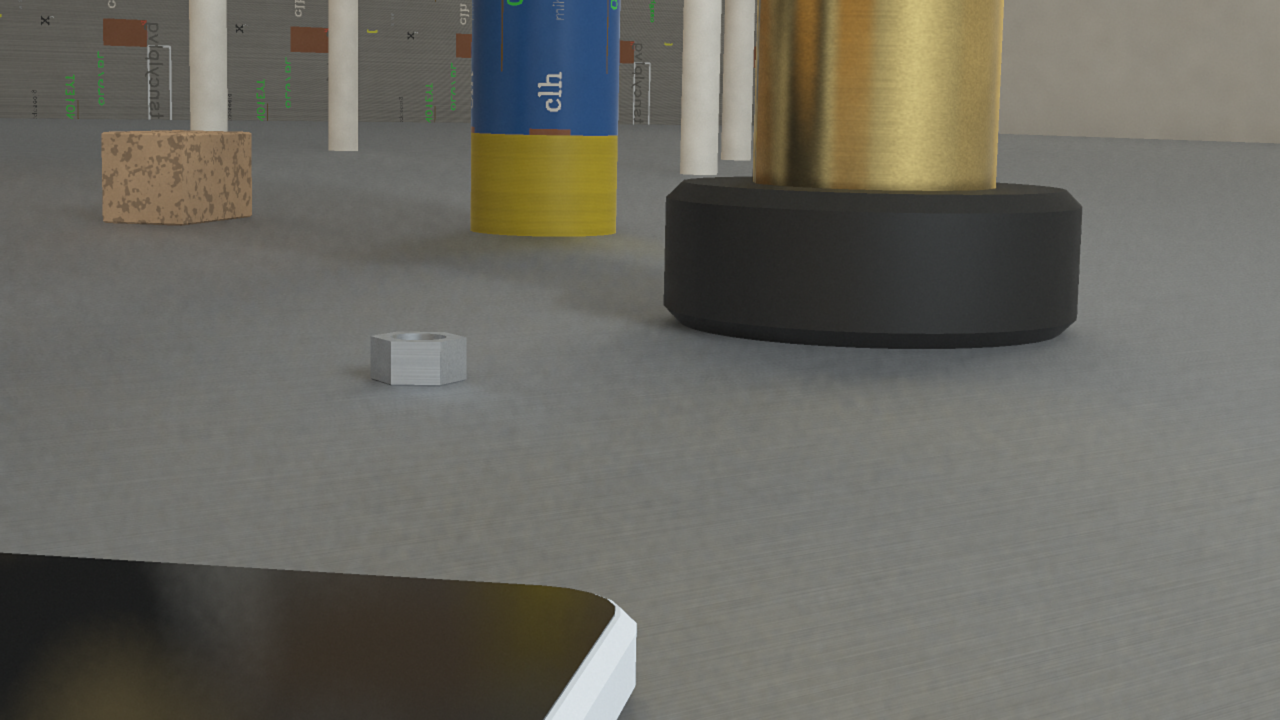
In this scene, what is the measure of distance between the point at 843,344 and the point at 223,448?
179mm

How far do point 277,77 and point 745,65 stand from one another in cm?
206.3

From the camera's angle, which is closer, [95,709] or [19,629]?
[95,709]

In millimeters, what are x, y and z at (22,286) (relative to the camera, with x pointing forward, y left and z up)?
(539, 171, 20)

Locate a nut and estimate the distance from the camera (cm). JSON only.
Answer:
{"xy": [418, 358], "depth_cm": 36.8}

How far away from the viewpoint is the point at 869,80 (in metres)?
0.450

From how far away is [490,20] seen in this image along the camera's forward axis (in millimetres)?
769

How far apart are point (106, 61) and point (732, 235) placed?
3231 millimetres

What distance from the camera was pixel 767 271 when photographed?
44.2cm

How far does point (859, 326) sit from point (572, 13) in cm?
35.9

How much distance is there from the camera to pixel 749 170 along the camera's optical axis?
155.6 cm

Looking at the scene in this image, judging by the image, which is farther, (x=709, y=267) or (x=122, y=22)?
(x=122, y=22)

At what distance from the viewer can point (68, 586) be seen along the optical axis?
18.3cm

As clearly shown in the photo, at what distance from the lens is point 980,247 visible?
1.432 feet

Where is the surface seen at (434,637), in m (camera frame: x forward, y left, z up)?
(0.169, 0.018, -0.024)

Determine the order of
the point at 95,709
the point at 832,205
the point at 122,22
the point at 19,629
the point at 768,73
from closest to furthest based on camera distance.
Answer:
1. the point at 95,709
2. the point at 19,629
3. the point at 832,205
4. the point at 768,73
5. the point at 122,22

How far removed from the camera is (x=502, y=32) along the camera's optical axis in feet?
2.512

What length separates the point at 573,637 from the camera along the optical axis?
0.556ft
